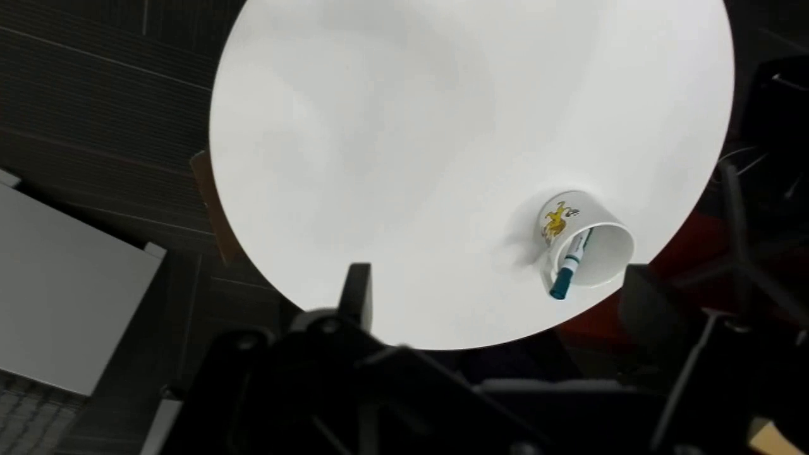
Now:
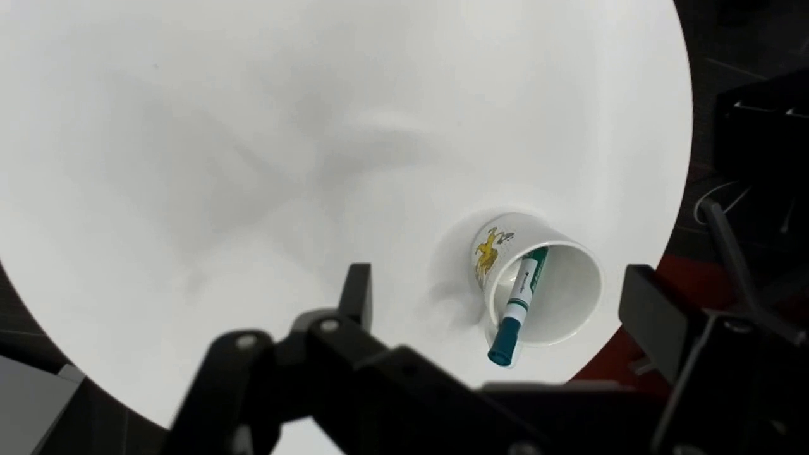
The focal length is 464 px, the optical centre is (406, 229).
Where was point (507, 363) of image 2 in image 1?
[562, 297]
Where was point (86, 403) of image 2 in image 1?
[163, 276]
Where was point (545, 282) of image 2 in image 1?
[592, 243]
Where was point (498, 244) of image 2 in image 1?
[566, 216]
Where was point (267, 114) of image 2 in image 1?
[417, 106]
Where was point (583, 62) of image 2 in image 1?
[653, 88]
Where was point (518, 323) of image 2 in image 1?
[571, 272]
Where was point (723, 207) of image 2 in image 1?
[738, 169]
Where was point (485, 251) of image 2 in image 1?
[554, 219]
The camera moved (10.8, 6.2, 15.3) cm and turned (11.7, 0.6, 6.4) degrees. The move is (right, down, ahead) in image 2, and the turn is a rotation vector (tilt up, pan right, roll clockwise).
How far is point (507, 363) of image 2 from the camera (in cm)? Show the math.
Same point in image 1: (562, 297)
Lens distortion: small
Without the rotation = (562, 297) rotated by (-11.7, -0.6, -6.4) degrees = (576, 379)
Disparity in x = 576 - 507 = 69 px
Pixels from centre = 576 - 406 = 170 px
Depth = (focal length * move right - pixels from centre * move ahead) / disparity = (464 * 10.8 - 170 * 15.3) / 69 = (5011.2 - 2601) / 69 = 2410.2 / 69 = 34.9 cm
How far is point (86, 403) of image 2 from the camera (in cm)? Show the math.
Same point in image 1: (163, 276)
Lens distortion: small
Without the rotation = (163, 276) rotated by (-11.7, -0.6, -6.4) degrees = (157, 405)
Disparity in x = 157 - 86 = 71 px
Pixels from centre = 157 - 406 = -249 px
Depth = (focal length * move right - pixels from centre * move ahead) / disparity = (464 * 10.8 - (-249) * 15.3) / 71 = (5011.2 - (-3809.7)) / 71 = 8820.9 / 71 = 124.2 cm
